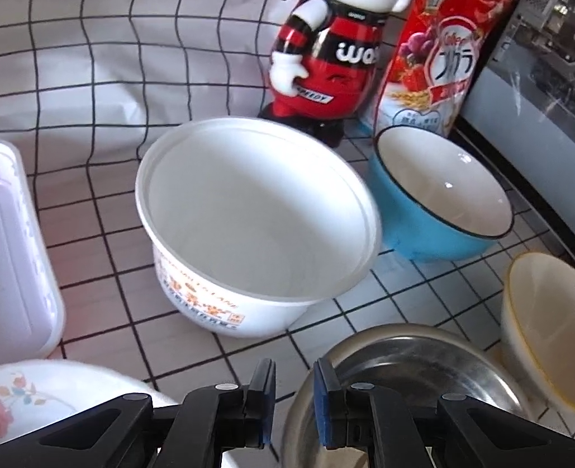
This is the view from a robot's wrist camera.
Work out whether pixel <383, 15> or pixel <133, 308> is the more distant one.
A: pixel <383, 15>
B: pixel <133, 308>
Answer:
A
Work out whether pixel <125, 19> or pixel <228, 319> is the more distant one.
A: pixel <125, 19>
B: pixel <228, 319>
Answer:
A
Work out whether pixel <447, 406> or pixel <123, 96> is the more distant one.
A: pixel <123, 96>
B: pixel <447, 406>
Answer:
A
